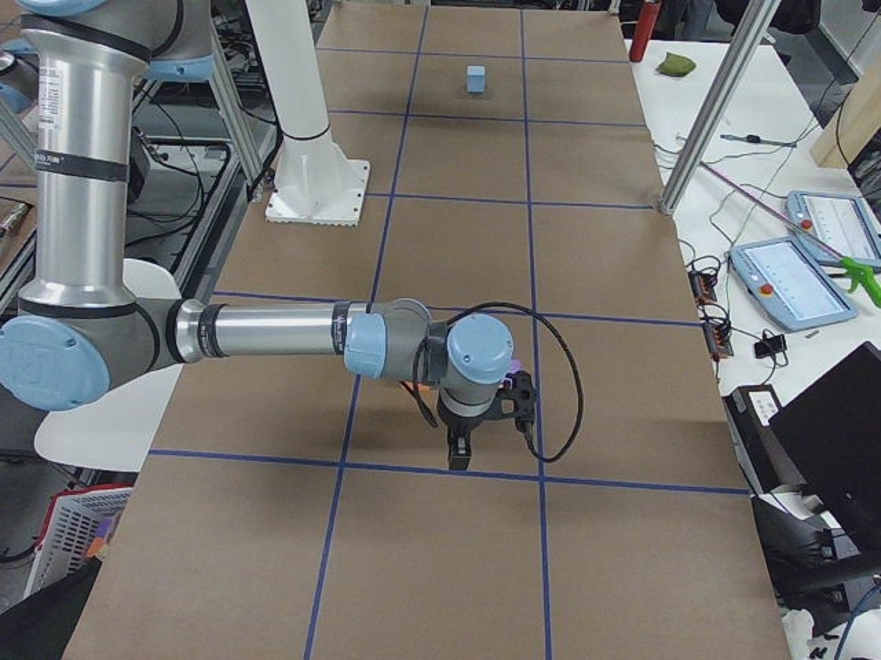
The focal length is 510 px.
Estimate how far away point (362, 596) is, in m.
0.886
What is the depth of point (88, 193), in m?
0.559
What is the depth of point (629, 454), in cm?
103.5
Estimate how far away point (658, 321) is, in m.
1.225
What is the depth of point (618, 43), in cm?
201.2
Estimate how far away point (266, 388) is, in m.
1.118
